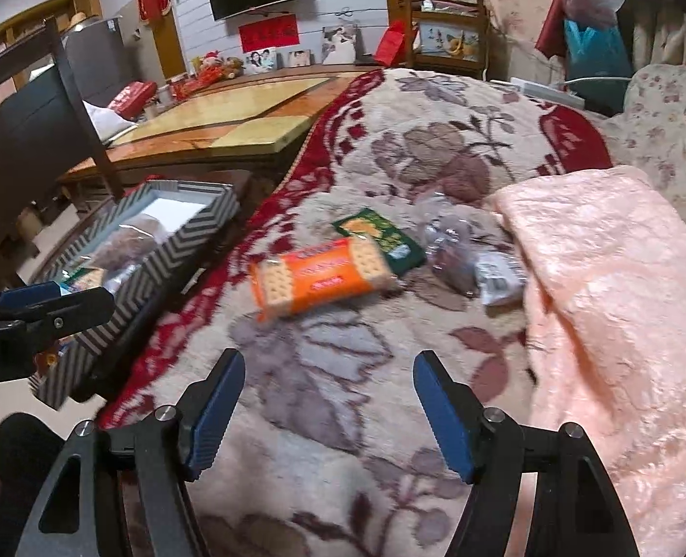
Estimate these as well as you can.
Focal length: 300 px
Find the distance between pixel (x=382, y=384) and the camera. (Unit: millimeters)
roughly 203 millimeters
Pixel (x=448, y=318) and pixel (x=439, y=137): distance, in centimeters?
roughly 26.9 centimeters
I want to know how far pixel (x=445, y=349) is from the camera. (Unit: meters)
roughly 0.223 meters
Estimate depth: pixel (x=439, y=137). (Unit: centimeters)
roughly 37.0 centimeters
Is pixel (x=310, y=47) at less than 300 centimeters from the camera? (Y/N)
Y
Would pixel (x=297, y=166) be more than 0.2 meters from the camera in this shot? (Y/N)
Y
